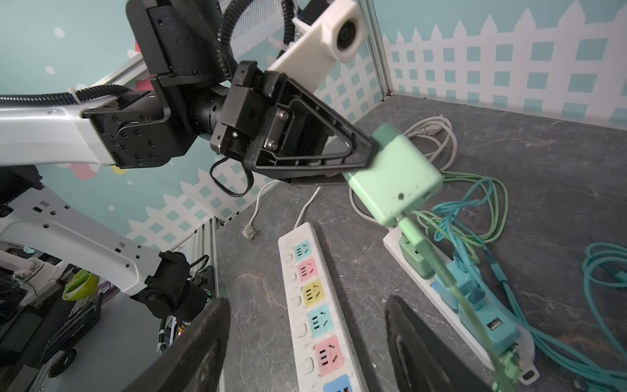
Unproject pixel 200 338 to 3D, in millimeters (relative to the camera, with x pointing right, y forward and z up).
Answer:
(-34, 69, -45)

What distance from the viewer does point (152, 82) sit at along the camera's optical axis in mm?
194

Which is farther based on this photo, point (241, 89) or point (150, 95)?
point (150, 95)

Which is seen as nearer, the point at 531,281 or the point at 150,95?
the point at 150,95

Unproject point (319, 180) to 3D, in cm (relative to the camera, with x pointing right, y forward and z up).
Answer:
(0.9, 18.1, 0.5)

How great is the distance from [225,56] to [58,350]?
0.901m

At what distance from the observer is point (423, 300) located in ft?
0.982

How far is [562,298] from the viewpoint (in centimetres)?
24.0

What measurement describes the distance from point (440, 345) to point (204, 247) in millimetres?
683

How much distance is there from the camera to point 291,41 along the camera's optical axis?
0.636 ft

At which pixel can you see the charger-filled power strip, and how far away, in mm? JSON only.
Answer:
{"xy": [438, 298], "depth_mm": 269}

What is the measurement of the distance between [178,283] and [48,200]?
21.3 centimetres

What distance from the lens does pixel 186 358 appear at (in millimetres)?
62

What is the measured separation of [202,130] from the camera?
222 mm

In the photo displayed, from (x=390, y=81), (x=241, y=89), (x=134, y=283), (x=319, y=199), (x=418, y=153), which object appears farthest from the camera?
(x=390, y=81)

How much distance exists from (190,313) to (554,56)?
78.8 cm

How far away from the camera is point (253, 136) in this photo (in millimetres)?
155

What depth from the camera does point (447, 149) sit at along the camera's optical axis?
1.491 feet
